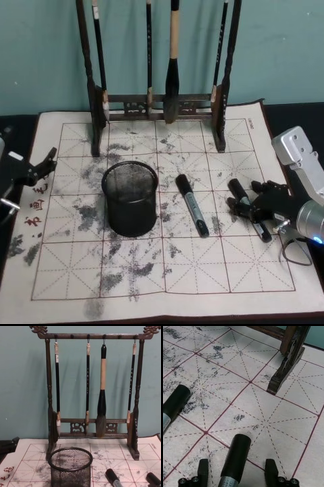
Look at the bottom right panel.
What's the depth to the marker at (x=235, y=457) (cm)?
approx. 17.5 centimetres

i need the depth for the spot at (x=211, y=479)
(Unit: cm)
approx. 17.6 centimetres

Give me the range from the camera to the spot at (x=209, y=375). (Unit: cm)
approx. 26.1 centimetres

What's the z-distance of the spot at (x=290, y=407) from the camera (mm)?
approx. 241 millimetres

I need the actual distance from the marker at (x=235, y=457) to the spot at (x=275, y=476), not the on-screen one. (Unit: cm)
approx. 4.3 centimetres

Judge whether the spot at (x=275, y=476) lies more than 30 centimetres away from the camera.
no

